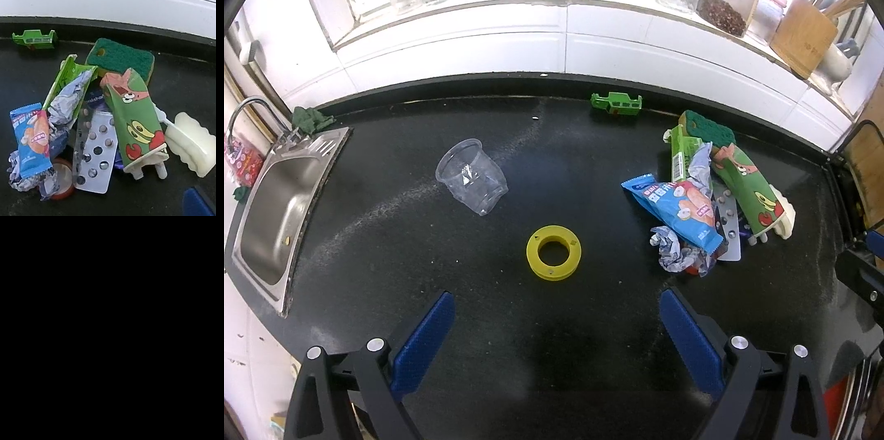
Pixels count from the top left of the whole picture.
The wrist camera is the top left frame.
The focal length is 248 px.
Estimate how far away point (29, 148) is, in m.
0.271
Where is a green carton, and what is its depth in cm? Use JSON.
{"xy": [134, 121], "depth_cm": 29.2}
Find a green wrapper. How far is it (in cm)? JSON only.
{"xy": [67, 76], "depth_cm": 34.7}
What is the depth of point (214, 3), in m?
0.309
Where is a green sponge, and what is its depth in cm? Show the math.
Position in the image: (120, 56)
Opposite edges: (89, 53), (152, 72)
Apparent size = √((152 − 89)² + (72 − 53)²) = 66 px
True size ≈ 10.1 cm
Depth = focal length × true size ÷ apparent size = 248 × 10.1 ÷ 66 = 38.0 cm
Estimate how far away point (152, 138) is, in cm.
27.8
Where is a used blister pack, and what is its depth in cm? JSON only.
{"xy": [95, 155], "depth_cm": 30.7}
